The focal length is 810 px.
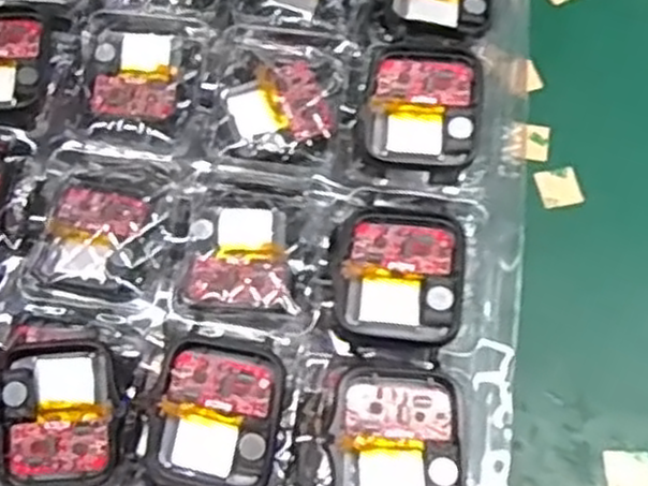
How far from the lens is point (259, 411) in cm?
24.1

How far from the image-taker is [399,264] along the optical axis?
257mm

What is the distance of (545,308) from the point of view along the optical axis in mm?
319

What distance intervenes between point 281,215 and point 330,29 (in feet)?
0.237

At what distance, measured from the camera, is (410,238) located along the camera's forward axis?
25.9 cm

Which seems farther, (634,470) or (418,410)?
(634,470)

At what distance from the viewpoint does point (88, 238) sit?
10.38 inches

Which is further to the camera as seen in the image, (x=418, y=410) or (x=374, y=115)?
(x=374, y=115)

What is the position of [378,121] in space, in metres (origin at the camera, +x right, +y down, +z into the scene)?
(0.018, -0.041, 0.276)

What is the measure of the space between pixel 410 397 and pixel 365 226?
0.178 feet

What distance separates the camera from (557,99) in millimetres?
344

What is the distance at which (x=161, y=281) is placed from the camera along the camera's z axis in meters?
0.260

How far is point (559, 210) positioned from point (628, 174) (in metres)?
0.033

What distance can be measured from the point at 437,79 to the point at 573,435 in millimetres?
134

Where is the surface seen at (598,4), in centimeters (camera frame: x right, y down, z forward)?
(11.7, -10.3, 36.4)

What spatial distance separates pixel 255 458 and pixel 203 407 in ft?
0.069

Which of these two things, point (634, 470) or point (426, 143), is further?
point (634, 470)

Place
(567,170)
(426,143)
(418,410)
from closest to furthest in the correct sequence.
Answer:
(418,410)
(426,143)
(567,170)

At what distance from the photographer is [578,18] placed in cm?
36.0

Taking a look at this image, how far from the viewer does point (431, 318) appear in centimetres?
25.0

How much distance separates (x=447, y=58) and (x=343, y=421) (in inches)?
4.94

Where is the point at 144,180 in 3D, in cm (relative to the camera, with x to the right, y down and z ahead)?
(-6.1, -2.1, 27.1)

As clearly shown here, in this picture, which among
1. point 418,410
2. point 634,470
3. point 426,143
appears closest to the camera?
point 418,410
